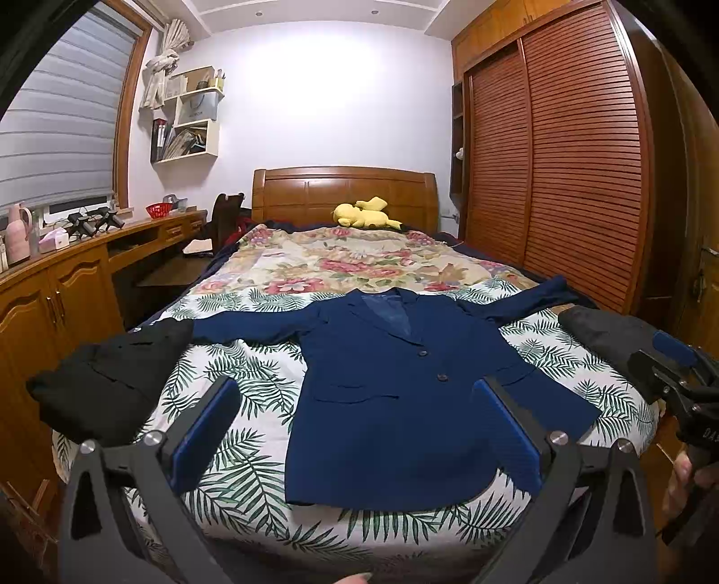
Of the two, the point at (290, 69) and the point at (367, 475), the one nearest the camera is the point at (367, 475).
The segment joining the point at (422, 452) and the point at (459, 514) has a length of 0.1 meters.
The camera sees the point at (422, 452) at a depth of 0.3 meters.
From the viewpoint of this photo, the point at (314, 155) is 2.0 meters away.
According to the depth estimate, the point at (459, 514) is 0.2 meters from the camera.
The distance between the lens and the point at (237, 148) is 1.9 meters.
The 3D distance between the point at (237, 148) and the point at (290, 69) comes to 0.8 meters.
